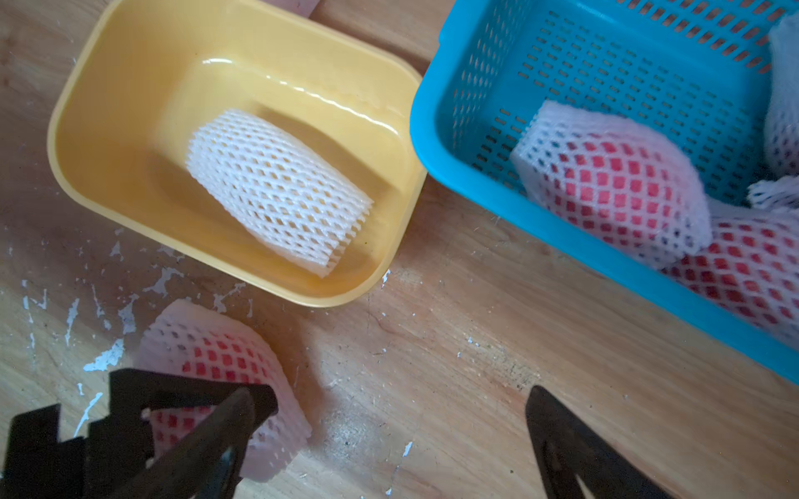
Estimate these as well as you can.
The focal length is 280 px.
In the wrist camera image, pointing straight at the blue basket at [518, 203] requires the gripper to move up.
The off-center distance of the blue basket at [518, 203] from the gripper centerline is 6 cm right.
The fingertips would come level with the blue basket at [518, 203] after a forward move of 7 cm.
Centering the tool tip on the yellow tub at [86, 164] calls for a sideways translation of 22 cm left.
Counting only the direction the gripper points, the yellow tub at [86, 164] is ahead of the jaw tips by 13 cm.
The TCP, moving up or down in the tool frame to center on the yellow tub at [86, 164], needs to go 5 cm up.
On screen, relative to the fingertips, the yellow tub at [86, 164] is higher.
